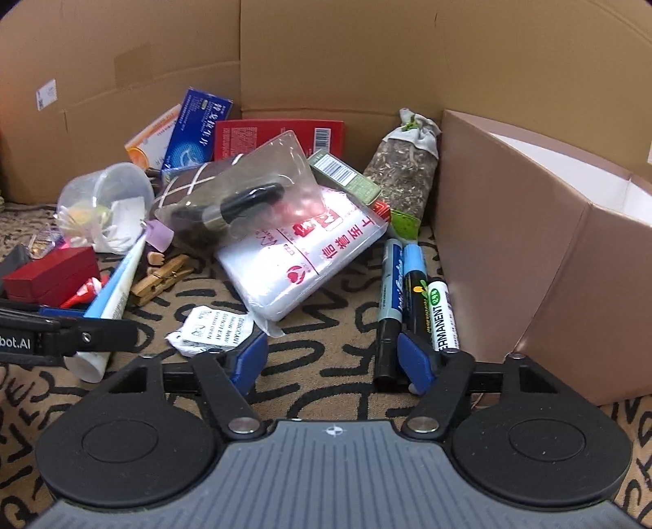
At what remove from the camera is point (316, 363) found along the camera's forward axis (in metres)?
0.166

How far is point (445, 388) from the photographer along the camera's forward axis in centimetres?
7.2

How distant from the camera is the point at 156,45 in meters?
0.258

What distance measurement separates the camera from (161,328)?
0.583ft

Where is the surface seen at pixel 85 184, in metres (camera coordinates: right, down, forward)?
(-0.243, -0.079, 0.214)

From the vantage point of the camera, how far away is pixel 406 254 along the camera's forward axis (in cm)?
24.6

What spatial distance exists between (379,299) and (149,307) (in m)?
0.171

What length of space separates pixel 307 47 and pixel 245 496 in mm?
347

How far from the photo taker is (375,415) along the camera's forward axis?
5.47 inches

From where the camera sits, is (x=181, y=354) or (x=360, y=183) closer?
(x=181, y=354)

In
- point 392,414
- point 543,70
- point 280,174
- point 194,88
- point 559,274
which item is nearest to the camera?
point 559,274

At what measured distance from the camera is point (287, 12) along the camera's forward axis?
0.236 m

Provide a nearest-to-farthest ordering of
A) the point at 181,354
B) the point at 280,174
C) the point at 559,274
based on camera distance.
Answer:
the point at 559,274 < the point at 181,354 < the point at 280,174

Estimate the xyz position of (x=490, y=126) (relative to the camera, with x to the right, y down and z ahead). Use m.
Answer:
(0.166, -0.149, 0.271)

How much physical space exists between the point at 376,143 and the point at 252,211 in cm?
17.1

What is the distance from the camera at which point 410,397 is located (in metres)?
0.147

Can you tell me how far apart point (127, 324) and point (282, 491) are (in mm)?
155

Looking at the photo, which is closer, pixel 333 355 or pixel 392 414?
pixel 392 414

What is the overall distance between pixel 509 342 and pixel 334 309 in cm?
12.1

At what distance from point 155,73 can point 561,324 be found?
0.452m

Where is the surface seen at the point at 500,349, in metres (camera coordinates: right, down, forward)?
(0.072, 0.037, 0.116)

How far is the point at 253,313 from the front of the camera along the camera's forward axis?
18.5 cm
